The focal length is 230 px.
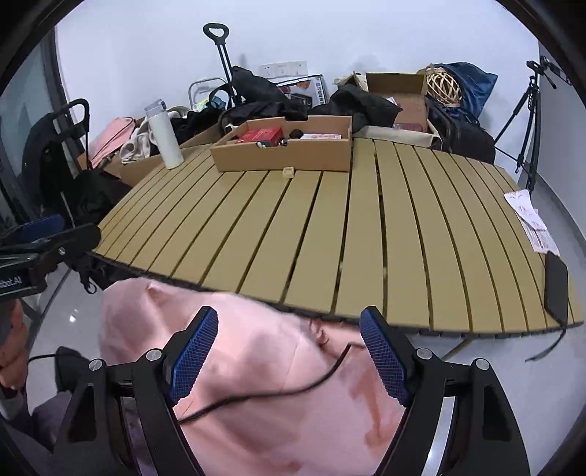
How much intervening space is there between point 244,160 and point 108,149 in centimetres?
126.0

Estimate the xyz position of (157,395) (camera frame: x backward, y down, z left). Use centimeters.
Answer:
(-5.0, 4.6, 4.1)

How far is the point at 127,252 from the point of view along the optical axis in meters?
0.357

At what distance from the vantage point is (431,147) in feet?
1.699

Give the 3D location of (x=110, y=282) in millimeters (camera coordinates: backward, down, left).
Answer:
(-774, 155, 814)

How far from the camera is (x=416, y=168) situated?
0.428m

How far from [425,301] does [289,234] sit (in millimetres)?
208

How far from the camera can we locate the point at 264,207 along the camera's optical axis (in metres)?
0.383

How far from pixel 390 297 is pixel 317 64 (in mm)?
1108

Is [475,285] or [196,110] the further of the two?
[196,110]

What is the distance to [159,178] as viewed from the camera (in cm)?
56.7

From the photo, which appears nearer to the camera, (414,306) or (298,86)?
(414,306)

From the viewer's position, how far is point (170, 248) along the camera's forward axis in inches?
13.64

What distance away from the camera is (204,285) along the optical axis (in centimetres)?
28.4

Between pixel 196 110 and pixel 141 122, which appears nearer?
pixel 196 110

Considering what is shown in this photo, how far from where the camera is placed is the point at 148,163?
0.747 meters

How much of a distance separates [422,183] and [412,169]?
60mm
